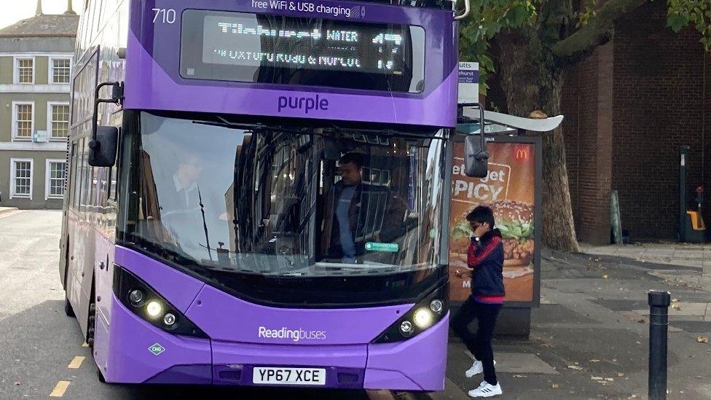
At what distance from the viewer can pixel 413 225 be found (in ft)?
22.9

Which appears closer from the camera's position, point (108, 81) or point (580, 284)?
point (108, 81)

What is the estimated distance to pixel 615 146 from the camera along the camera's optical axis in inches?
1037

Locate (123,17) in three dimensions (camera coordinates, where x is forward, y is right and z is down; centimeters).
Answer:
(729, -169, -133)

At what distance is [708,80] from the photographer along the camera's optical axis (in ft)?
85.6

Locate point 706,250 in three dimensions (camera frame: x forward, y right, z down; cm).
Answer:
(2375, 833, 119)

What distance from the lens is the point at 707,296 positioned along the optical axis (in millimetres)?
15336

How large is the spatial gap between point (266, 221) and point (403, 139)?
1.13 m

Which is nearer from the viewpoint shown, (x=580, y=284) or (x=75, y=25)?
(x=580, y=284)

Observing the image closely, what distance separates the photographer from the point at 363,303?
6.81 m

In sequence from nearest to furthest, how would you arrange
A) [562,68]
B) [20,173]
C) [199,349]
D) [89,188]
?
[199,349] → [89,188] → [562,68] → [20,173]

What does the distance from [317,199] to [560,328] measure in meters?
6.08

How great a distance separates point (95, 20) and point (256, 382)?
5.22 metres

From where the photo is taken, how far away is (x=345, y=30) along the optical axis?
6.94 metres

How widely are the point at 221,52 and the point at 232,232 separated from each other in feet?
4.02

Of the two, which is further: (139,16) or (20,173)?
(20,173)

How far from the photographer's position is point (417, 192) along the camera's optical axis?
7.02m

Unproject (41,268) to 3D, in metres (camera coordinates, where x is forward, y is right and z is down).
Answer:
(19.23, -6.04, 1.32)

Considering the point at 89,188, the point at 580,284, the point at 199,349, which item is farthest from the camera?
the point at 580,284

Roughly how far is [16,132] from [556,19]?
1982 inches

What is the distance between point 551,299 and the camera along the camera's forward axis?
1481 cm

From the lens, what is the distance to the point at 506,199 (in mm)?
10609

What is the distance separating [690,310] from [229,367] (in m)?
9.07
